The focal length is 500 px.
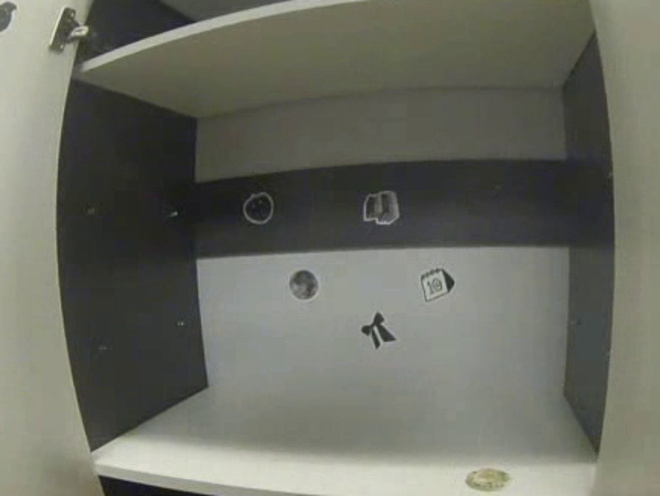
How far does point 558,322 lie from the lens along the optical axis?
545 mm

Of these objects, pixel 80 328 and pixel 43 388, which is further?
pixel 80 328

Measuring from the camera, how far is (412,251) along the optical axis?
0.60m

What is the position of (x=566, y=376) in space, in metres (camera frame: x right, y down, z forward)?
(0.287, 0.168, 0.520)

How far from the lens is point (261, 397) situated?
1.958ft

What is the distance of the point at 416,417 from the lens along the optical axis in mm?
493

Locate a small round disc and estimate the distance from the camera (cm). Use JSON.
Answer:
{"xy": [486, 479], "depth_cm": 32.5}

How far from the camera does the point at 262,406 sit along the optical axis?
55.9cm

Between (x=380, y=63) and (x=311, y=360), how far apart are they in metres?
0.43

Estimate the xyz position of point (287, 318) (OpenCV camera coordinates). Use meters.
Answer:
(-0.058, 0.105, 0.644)

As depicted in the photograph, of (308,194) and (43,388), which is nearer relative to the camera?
(43,388)

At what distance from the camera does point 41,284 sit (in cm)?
38.9

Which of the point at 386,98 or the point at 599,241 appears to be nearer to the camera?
the point at 599,241

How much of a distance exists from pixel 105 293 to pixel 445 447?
39.6 cm

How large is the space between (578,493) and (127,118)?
633mm

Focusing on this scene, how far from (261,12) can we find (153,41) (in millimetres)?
111

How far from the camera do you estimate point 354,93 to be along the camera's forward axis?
0.62 metres

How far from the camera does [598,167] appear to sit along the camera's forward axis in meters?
0.40
